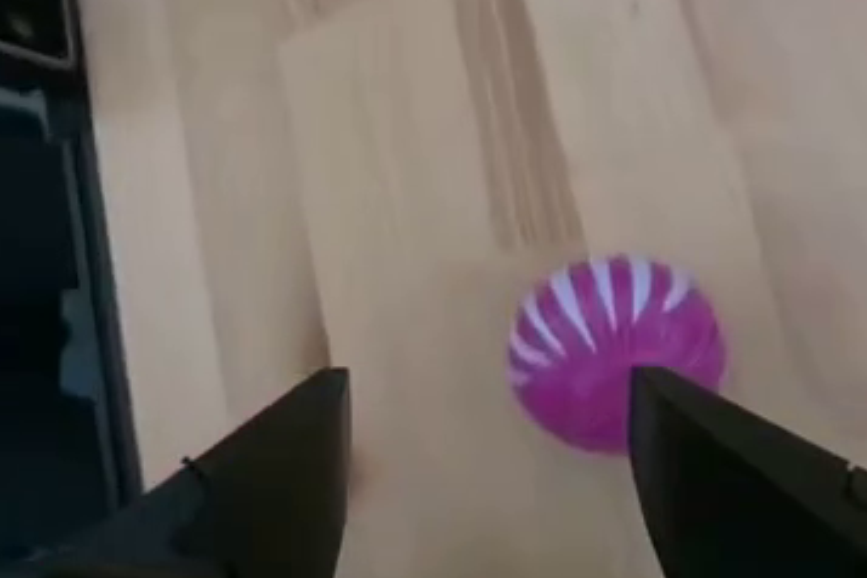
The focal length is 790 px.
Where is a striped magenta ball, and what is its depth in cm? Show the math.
Position in the image: (615, 316)
Opposite edges: (526, 406), (696, 289)
Span in pixels = √((696 - 526)² + (406 - 289)²) = 206 px
Actual span ≈ 5.1 cm
Distance from the camera = focal length × actual span / span in pixels = 790 × 5.1 / 206 = 19.6 cm
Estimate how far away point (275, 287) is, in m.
0.28
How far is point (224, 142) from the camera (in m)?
0.30
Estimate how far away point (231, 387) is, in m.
0.29
